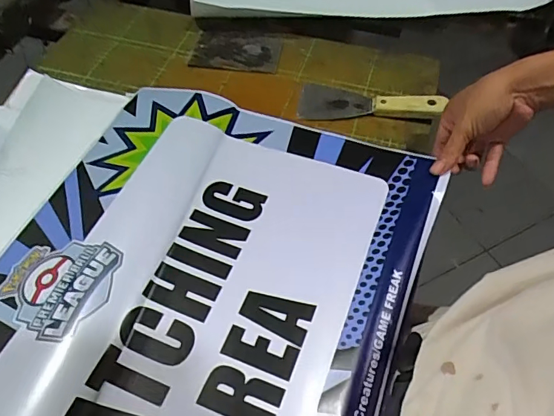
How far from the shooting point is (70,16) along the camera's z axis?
2.503ft

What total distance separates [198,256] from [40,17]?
81.4 centimetres

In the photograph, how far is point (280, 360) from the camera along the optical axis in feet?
1.39

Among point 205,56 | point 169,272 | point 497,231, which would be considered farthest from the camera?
point 497,231

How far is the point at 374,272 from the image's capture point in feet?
1.50

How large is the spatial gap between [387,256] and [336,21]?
0.45 m

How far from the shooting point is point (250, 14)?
2.308 ft

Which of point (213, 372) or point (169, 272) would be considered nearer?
point (213, 372)

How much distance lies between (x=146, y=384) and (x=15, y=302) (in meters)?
0.16

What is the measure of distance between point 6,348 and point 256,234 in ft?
0.84

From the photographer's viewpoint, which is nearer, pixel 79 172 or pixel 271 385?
pixel 271 385

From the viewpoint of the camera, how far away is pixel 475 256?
162.6 cm

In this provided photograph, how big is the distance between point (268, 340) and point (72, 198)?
0.27 metres

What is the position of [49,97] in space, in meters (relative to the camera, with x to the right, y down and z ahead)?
(-0.291, -0.142, 0.584)

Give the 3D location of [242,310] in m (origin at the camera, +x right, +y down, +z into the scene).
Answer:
(-0.034, 0.100, 0.447)

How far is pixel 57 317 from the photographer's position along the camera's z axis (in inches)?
16.61

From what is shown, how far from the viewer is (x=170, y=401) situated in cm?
39.9

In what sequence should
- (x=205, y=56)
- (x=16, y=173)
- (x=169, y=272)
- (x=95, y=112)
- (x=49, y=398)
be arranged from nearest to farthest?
(x=49, y=398), (x=169, y=272), (x=16, y=173), (x=95, y=112), (x=205, y=56)

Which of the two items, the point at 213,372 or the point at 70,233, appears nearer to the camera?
the point at 213,372

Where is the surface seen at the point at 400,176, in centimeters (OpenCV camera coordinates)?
(14.3, -3.6, 52.8)

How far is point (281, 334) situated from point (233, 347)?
1.84 inches

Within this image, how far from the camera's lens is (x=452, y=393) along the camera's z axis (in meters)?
0.29

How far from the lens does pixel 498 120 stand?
0.49 metres
